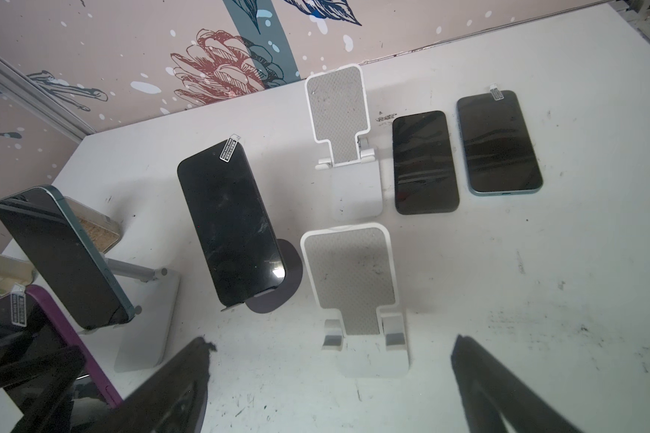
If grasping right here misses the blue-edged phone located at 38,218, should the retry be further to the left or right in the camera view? left
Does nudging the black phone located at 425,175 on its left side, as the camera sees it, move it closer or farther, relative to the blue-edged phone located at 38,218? farther
